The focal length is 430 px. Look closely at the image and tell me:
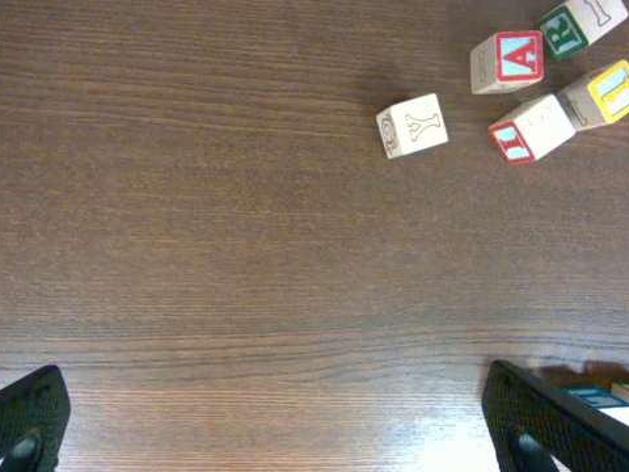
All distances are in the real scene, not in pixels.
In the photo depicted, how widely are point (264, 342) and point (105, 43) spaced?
0.222m

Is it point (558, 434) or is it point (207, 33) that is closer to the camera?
point (558, 434)

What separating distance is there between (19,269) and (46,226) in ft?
0.112

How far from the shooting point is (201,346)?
0.283m

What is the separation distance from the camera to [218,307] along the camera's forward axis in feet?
0.930

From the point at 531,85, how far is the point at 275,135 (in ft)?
0.592

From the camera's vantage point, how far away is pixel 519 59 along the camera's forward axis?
0.270m

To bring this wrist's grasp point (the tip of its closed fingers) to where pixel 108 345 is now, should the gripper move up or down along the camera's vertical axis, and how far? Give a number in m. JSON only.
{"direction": "down", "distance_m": 0.040}

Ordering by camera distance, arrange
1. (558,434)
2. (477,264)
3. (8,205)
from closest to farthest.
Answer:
1. (558,434)
2. (8,205)
3. (477,264)

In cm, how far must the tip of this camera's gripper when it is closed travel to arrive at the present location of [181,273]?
20.0

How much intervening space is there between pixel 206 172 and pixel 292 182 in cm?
5.8

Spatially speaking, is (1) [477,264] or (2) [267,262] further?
(1) [477,264]

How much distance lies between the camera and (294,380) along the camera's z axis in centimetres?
29.5

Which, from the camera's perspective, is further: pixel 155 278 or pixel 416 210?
pixel 416 210

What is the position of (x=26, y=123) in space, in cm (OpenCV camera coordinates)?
(-18.5, -7.2, 25.7)

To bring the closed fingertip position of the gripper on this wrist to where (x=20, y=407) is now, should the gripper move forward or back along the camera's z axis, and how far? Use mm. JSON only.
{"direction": "back", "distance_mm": 21}

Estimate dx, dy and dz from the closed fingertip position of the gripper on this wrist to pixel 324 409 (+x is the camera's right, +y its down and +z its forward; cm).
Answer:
(1.5, 8.8, 20.5)

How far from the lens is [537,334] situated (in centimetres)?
32.0

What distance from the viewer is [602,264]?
0.323 m

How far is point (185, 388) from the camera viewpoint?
28.4 cm

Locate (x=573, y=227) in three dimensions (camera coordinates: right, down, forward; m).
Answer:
(0.184, -0.006, 0.318)

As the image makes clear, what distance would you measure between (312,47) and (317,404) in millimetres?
243

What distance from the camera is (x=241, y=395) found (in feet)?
0.951

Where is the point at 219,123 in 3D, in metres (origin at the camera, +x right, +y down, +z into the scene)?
(-0.063, -0.074, 0.275)

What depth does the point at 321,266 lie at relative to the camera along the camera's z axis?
0.959 feet

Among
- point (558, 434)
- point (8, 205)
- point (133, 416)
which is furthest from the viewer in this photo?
point (133, 416)

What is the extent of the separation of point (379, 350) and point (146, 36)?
262mm
